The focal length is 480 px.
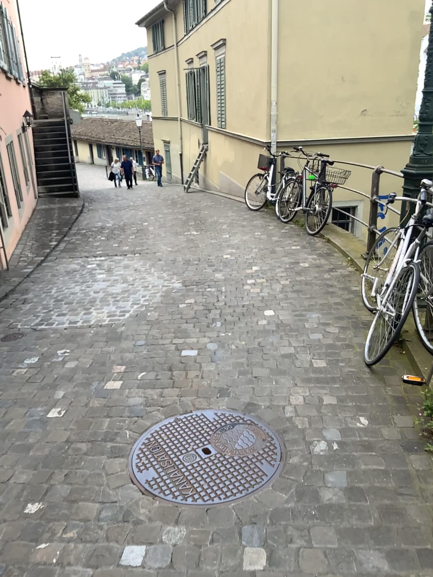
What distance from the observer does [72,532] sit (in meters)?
1.80

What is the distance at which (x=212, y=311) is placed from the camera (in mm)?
4027

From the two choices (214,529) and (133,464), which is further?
(133,464)

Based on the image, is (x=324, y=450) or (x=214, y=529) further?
(x=324, y=450)

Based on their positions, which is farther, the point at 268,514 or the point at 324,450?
the point at 324,450

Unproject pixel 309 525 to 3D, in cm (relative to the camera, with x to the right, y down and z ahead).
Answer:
(34, 89, 177)

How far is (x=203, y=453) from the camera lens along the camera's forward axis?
223 centimetres

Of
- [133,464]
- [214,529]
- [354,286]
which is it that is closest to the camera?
[214,529]

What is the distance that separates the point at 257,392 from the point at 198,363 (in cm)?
54

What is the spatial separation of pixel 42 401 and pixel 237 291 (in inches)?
86.0

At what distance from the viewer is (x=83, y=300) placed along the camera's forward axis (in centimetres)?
454

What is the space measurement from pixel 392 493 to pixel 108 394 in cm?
160

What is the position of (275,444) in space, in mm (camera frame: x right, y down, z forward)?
(279, 758, 2252)

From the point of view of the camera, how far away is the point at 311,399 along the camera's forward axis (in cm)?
261

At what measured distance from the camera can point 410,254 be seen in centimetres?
294

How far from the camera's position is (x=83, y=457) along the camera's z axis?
2227 mm

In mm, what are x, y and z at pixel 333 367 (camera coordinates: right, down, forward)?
(722, 521, 2939)

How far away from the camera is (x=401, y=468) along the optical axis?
2031 mm

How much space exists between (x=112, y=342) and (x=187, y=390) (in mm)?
952

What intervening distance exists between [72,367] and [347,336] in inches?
74.3

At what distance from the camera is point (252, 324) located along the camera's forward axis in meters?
3.69

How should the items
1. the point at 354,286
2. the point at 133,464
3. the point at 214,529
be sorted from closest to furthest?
the point at 214,529
the point at 133,464
the point at 354,286

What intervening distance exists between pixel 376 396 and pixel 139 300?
2461mm
